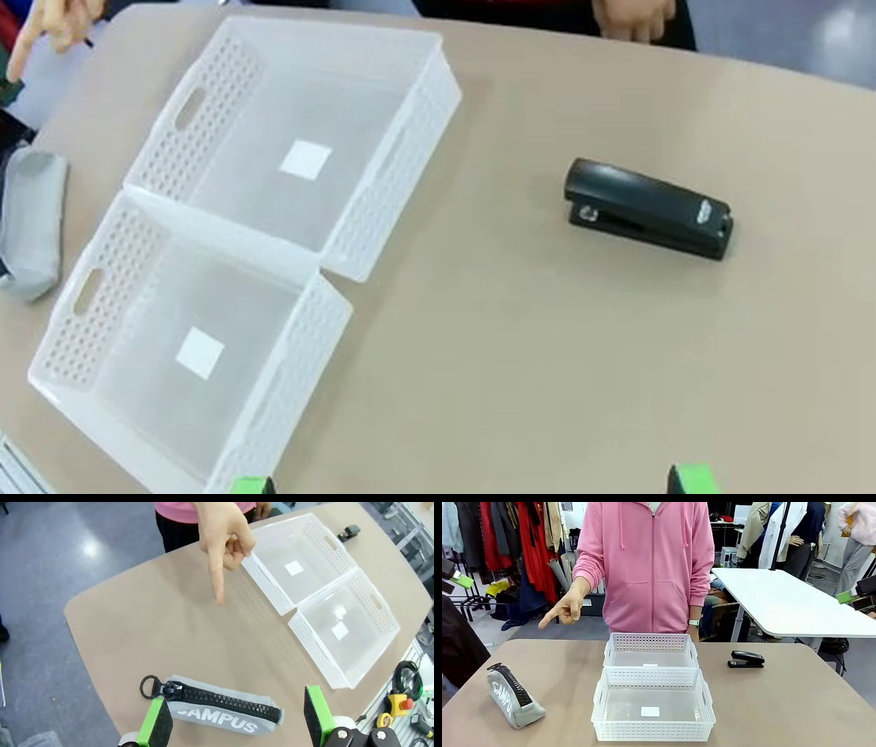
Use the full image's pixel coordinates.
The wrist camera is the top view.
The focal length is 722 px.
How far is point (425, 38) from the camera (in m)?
0.577
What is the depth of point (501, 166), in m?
0.584
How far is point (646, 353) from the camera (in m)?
0.477
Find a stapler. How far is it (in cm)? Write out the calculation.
Position in the image: (650, 210)
Opposite edges: (565, 188), (731, 229)
Apparent size = sqrt((731 - 565)**2 + (229 - 188)**2) = 171 px
Real size ~ 11.7 cm
Depth = focal length * real size / apparent size = 722 * 11.7 / 171 = 49.4 cm
